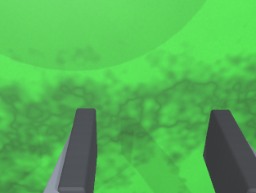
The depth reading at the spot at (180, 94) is 11.3 cm.
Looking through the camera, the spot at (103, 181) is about 13.5 cm away.
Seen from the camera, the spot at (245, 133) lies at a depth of 12.7 cm.
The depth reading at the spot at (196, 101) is 11.5 cm.
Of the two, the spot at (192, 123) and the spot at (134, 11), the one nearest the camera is the spot at (134, 11).
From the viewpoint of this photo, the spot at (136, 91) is 11.0 cm away.
